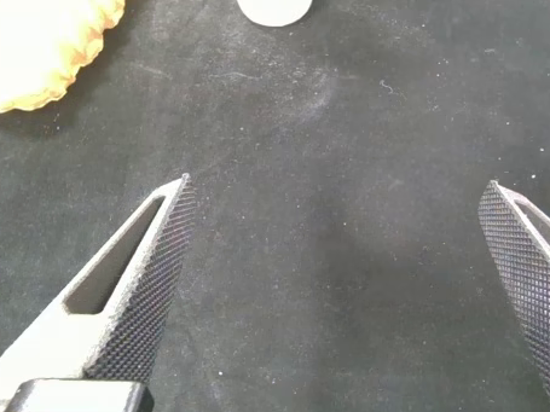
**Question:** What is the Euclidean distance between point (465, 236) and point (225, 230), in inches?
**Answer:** Best guess: 5.0in.

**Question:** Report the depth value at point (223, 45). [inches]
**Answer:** Close to 10.3in.

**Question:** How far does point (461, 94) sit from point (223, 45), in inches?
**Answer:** Approximately 6.1in.

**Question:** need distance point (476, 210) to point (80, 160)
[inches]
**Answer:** Straight line: 8.8in.

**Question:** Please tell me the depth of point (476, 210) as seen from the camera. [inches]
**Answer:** About 7.9in.

